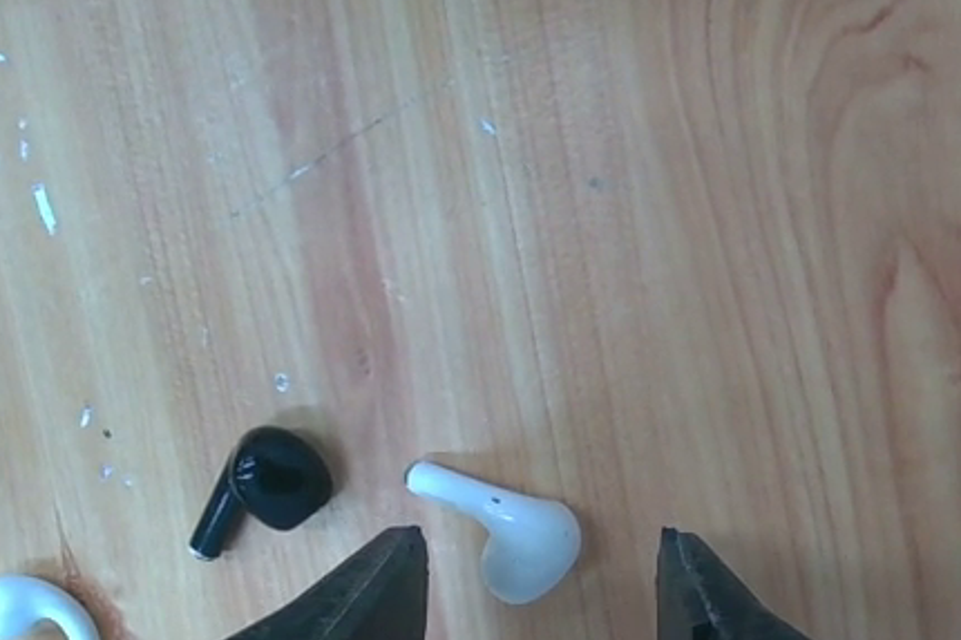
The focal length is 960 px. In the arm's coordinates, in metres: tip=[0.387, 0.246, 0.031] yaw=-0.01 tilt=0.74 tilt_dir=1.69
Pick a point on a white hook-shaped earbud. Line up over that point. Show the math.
White hook-shaped earbud: at (533, 547)
Spot straight below the gripper: (533, 551)
Gap right in the picture ≈ 0.000 m
Gap up in the picture ≈ 0.001 m
Picture right, in the arm's axes = (cos(yaw), sin(yaw)) = (cos(-0.01), sin(-0.01)) = (1.000, -0.010)
Picture up, in the arm's axes = (-sin(yaw), cos(yaw)) = (0.010, 1.000)
Move = gap right × picture right + gap up × picture up = 0.000 × (1.000, -0.010) + 0.001 × (0.010, 1.000) = (0.000, 0.001) m
Goal = tip + move = (0.387, 0.246) + (0.000, 0.001) = (0.387, 0.247) m
Length of the move = √(0.000² + 0.001²) = 0.001 m
Lined up before the move (within 0.02 m)? 0.001 < 0.02, so yes
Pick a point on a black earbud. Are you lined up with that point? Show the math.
Black earbud: at (278, 480)
Spot straight below the gripper: (533, 551)
Gap right in the picture ≈ -0.044 m
Gap up in the picture ≈ 0.011 m
Picture right, in the arm's axes = (cos(yaw), sin(yaw)) = (cos(-0.01), sin(-0.01)) = (1.000, -0.010)
Picture up, in the arm's axes = (-sin(yaw), cos(yaw)) = (0.010, 1.000)
Move = gap right × picture right + gap up × picture up = -0.044 × (1.000, -0.010) + 0.011 × (0.010, 1.000) = (-0.044, 0.011) m
Goal = tip + move = (0.387, 0.246) + (-0.044, 0.011) = (0.343, 0.257) m
Length of the move = √((-0.044)² + 0.011²) = 0.045 m
Lined up (within 0.02 m)? 0.045 ≥ 0.02, so no
